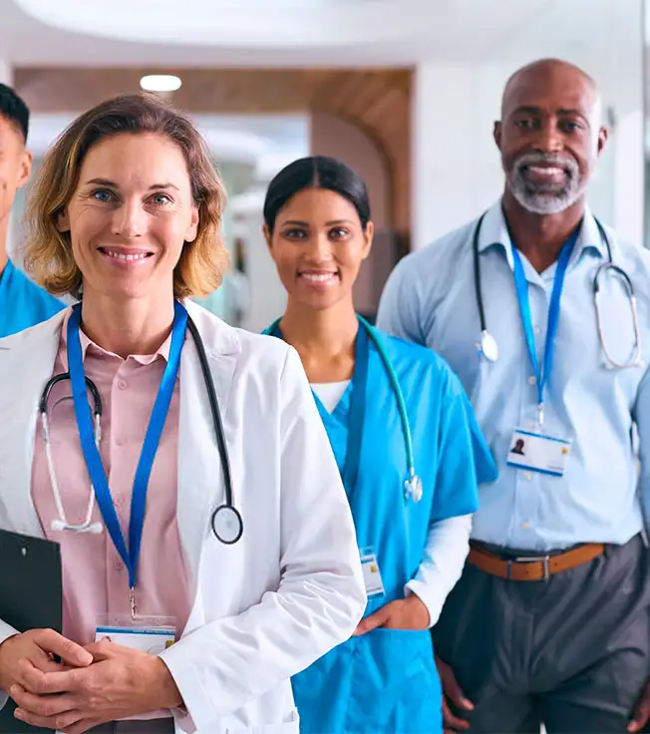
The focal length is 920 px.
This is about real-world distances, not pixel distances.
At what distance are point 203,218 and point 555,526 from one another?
110 centimetres

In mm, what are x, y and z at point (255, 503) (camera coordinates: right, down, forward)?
(-95, 187, 1259)

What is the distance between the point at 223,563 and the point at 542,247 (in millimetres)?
1267

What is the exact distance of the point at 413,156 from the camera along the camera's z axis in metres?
5.31

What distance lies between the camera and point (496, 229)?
2.16 m

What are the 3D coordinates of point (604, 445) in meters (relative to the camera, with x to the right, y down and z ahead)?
(0.63, 0.18, 2.05)

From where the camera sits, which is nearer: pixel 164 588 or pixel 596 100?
pixel 164 588

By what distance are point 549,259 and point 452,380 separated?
1.45 ft

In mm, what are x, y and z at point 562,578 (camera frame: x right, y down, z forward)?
(531, 473, 2043)

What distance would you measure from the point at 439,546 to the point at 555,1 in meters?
2.97

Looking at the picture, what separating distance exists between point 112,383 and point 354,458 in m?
0.62

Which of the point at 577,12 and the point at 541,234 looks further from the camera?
the point at 577,12

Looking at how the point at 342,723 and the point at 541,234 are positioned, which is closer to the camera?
the point at 342,723

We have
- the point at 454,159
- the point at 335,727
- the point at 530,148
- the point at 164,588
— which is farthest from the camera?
the point at 454,159

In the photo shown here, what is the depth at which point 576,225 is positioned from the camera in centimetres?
217

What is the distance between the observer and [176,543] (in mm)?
1239

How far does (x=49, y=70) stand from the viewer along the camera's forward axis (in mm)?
5125

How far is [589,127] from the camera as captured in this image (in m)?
2.12

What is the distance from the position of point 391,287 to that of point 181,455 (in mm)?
1138

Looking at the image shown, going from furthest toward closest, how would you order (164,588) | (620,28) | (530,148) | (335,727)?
(620,28) > (530,148) > (335,727) > (164,588)

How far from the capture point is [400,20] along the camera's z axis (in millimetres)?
4875

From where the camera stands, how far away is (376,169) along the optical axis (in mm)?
4449

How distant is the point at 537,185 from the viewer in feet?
6.90
